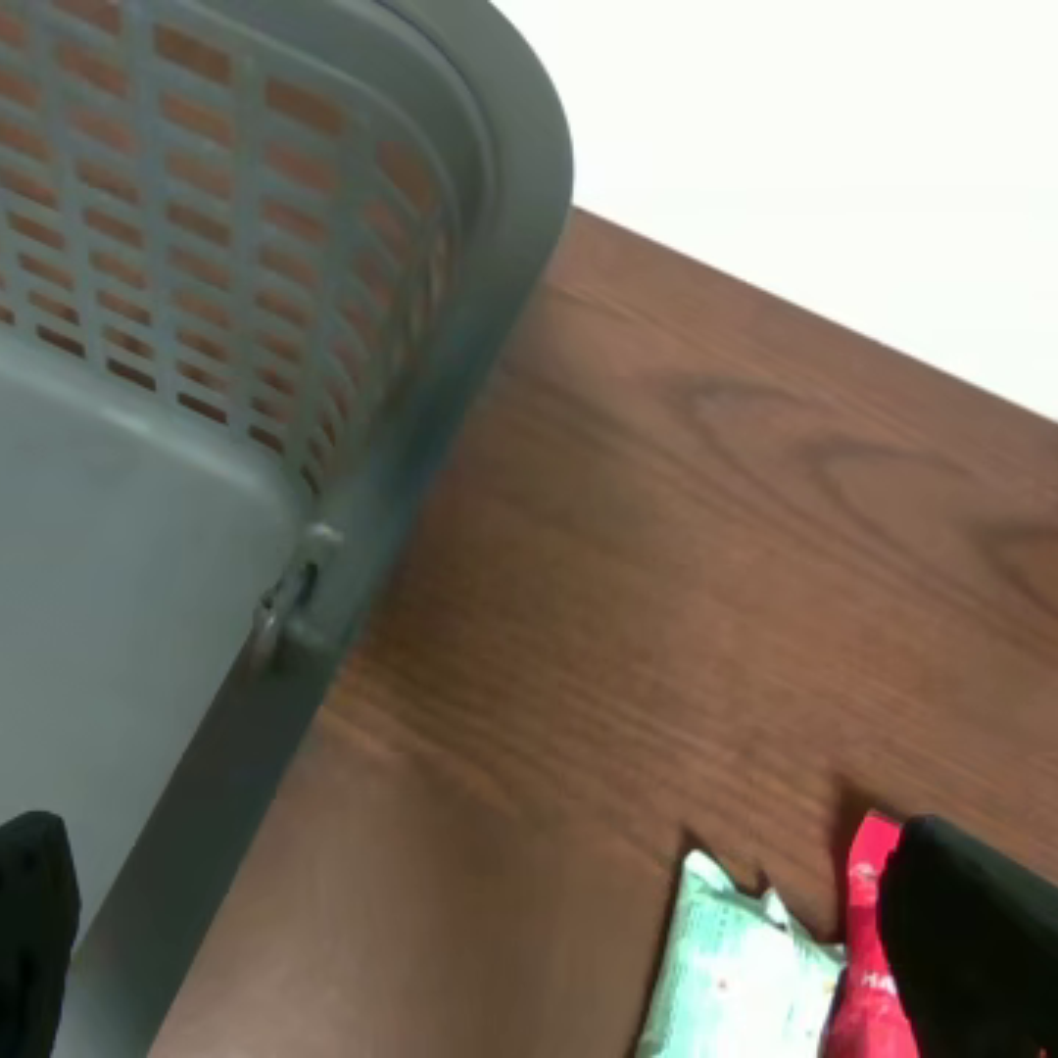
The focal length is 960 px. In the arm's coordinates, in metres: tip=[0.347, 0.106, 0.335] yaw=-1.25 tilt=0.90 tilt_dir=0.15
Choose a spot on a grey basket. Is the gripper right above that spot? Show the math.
Grey basket: at (495, 177)
Going straight down, the gripper lands at: (296, 938)
Offset right in the image: about 0.021 m
Offset up in the image: about 0.161 m
Image right, in the arm's axes = (cos(yaw), sin(yaw)) = (cos(-1.25), sin(-1.25)) = (0.315, -0.949)
Image up, in the arm's axes = (-sin(yaw), cos(yaw)) = (0.949, 0.315)
Move = offset right * image right + offset up * image up = 0.021 * (0.315, -0.949) + 0.161 * (0.949, 0.315) = (0.159, 0.031) m
Goal = tip + move = (0.347, 0.106) + (0.159, 0.031) = (0.506, 0.137) m
Distance to move = sqrt(0.159^2 + 0.031^2) = 0.162 m
Lined up (within 0.02 m)? 0.162 >= 0.02, so no
